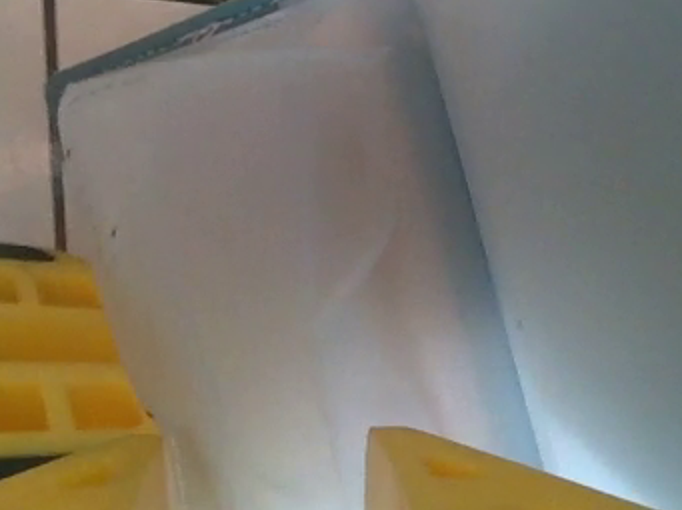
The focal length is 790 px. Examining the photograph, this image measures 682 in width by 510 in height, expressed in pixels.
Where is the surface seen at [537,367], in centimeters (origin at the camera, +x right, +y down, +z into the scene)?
(2.7, 1.6, 11.8)

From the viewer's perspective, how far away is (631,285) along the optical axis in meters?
0.108

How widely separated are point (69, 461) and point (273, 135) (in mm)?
51

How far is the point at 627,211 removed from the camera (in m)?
0.105

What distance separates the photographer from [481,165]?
0.368ft

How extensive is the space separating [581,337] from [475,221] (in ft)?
0.069

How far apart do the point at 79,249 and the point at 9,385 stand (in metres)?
0.070

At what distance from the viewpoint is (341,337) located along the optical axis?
4.48 inches

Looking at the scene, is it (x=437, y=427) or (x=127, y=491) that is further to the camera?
(x=437, y=427)

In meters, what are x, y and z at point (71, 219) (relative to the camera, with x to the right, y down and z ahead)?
(-0.059, -0.008, 0.167)

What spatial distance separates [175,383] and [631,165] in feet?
0.221

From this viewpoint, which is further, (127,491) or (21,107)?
(21,107)

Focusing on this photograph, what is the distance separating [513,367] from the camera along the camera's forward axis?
12.0cm

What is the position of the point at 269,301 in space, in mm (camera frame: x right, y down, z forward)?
(-10, 6, 111)

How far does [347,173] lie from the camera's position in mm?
111

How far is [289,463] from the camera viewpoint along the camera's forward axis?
11.5cm

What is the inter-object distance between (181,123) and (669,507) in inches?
3.30

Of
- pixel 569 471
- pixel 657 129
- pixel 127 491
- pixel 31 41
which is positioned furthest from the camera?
pixel 31 41

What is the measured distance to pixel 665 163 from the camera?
0.102m

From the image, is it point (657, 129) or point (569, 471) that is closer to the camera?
point (657, 129)

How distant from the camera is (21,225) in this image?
0.577 feet

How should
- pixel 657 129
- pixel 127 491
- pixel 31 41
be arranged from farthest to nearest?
pixel 31 41, pixel 657 129, pixel 127 491

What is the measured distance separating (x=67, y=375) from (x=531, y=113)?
7.3 cm
